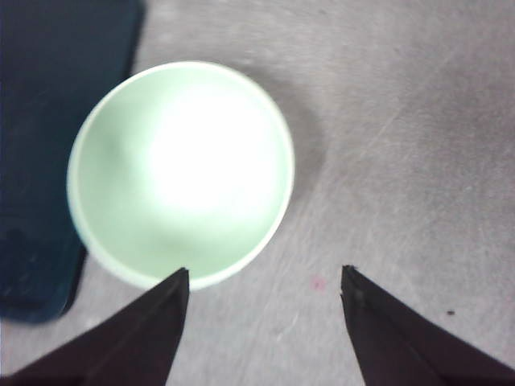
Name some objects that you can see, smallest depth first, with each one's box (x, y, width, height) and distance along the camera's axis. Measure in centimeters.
light green bowl: [68, 62, 227, 227], 27.6 cm
dark blue tray: [0, 0, 142, 322], 29.2 cm

